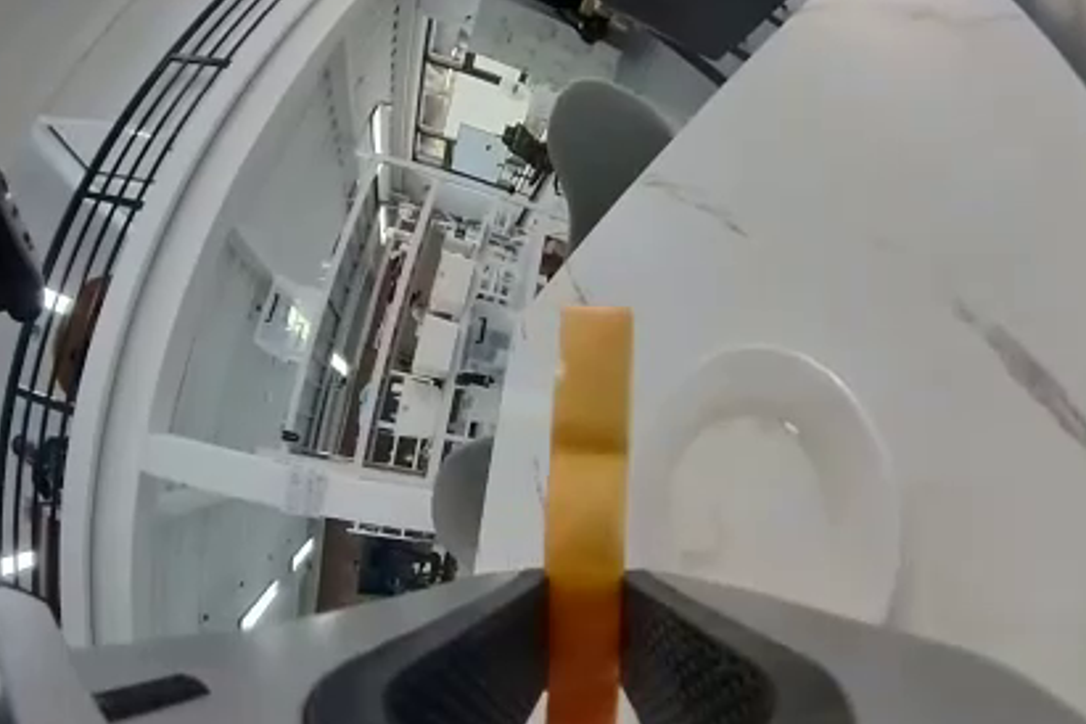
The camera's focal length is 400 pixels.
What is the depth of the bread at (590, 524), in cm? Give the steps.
Physical span ≈ 2.1 cm
Edges: (545, 523), (624, 526)
Span in the image = √((624 - 545)² + (526 - 523)²) = 79 px
Depth = focal length × physical span / span in the image = 400 × 2.1 / 79 = 10.6 cm
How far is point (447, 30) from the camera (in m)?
3.930
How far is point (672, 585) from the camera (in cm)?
9.5
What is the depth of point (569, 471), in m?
0.104
